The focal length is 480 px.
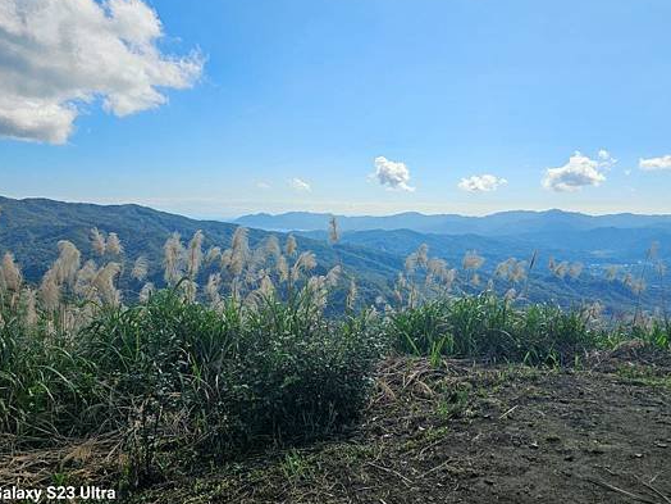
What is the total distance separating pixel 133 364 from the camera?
4.13 metres

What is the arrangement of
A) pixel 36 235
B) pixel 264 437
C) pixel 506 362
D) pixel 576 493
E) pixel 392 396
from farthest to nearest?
pixel 36 235 → pixel 506 362 → pixel 392 396 → pixel 264 437 → pixel 576 493

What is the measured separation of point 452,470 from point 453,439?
464 mm

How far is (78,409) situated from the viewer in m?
3.89

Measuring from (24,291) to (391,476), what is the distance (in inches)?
176

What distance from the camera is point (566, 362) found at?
5.93m

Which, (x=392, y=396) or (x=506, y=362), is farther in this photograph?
(x=506, y=362)

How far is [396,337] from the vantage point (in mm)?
6224

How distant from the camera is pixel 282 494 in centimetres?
277

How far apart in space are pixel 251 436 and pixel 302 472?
61cm

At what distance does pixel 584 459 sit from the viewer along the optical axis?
9.66 ft

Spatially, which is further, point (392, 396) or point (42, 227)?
point (42, 227)

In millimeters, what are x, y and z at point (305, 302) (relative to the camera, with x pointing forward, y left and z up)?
(5016, 317, -529)

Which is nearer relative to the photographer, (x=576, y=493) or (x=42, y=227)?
(x=576, y=493)

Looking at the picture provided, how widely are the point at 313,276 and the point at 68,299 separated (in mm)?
3043

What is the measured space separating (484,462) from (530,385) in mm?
1881

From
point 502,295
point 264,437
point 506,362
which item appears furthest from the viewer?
point 502,295

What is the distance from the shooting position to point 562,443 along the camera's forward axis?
10.6 feet

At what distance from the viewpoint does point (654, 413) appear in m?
3.78

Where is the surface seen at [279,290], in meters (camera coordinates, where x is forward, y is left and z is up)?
(6.31, 0.74, -0.51)

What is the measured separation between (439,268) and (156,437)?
658 cm

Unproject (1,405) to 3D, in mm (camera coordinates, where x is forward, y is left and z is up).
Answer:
(3569, 2487, -1148)

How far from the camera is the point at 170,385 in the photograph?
3.75 m
